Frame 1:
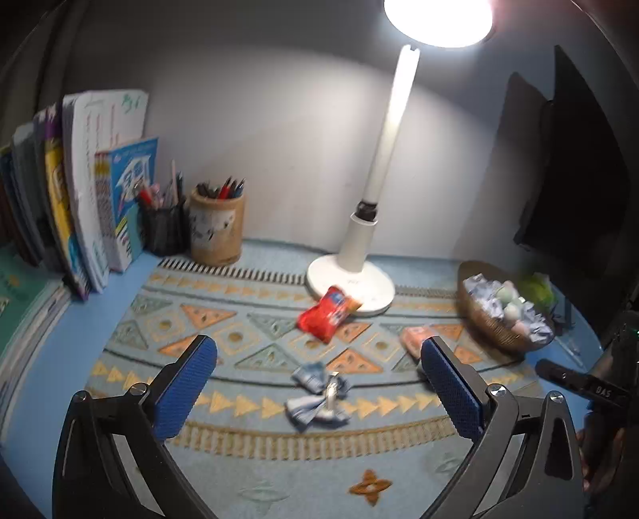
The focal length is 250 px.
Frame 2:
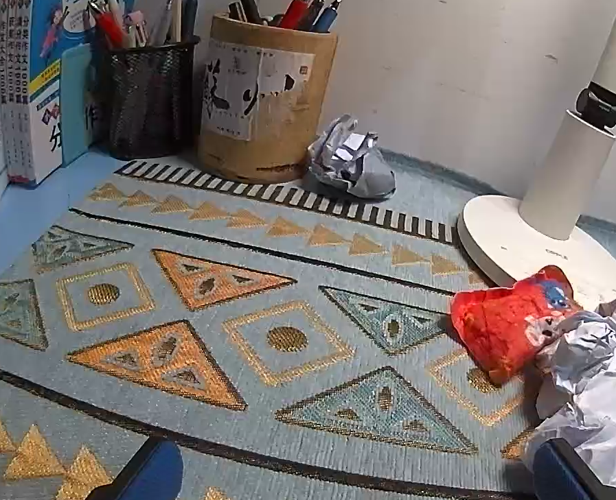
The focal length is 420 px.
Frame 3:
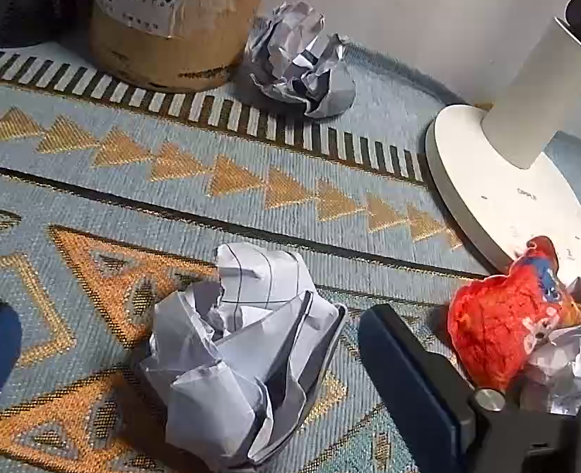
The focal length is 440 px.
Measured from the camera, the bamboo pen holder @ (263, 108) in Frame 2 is 28.6 cm away.
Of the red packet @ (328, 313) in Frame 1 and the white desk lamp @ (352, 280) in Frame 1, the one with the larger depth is the white desk lamp.
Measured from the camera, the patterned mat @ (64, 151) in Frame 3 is 17.2 cm away.
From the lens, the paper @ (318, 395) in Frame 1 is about 24.6 cm away.
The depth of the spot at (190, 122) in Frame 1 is 34.2 cm.
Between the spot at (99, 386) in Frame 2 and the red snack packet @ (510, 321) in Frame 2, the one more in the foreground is the spot at (99, 386) in Frame 2.
